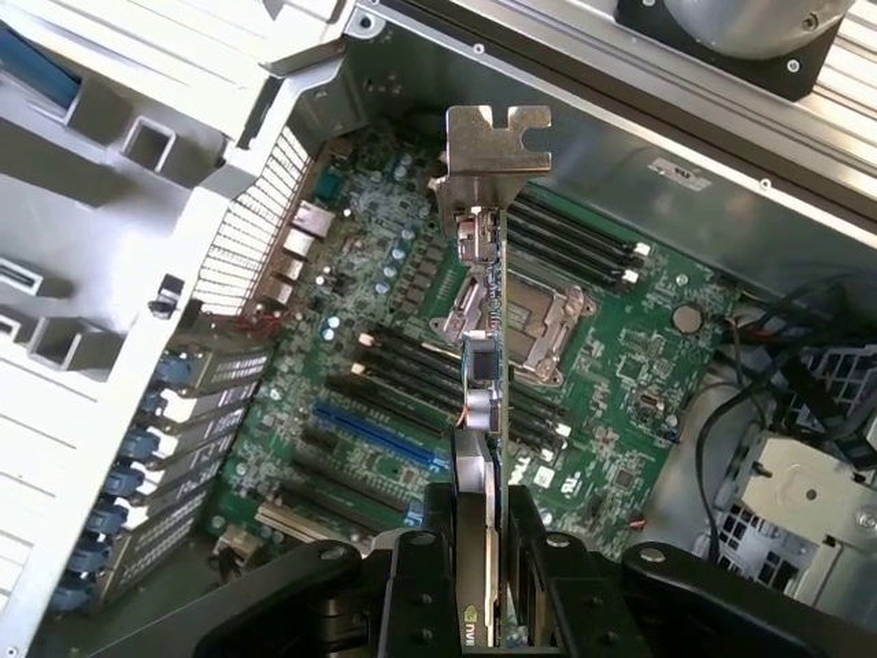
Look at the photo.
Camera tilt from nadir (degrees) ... 1
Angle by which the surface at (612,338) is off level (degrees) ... 3
